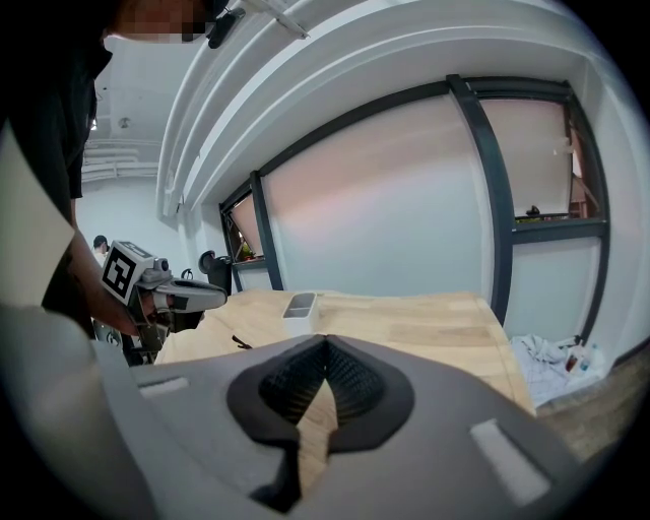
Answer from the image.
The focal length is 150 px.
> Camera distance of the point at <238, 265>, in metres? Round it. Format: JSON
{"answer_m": 1.9}
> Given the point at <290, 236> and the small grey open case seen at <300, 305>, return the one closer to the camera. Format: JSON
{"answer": "small grey open case seen at <300, 305>"}
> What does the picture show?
It shows a wide-angle view over a gripper toward a wooden table in a white room, with a person standing on the left.
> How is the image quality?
The view has strong fisheye distortion with dark corners, and it looks a little soft.
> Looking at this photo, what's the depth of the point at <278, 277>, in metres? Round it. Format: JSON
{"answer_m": 1.5}
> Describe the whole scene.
A gripper with dark, textured fingers points toward a light wooden table with a small whitish open container on it. A person in dark clothing stands on the left holding a device with a black-and-white square marker. Behind the table are dark-framed windows with pale coverings, and some white material lies on the floor to the right.
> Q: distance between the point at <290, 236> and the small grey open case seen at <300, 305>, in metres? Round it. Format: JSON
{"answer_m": 0.9}
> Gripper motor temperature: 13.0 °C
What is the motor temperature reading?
13.0 °C
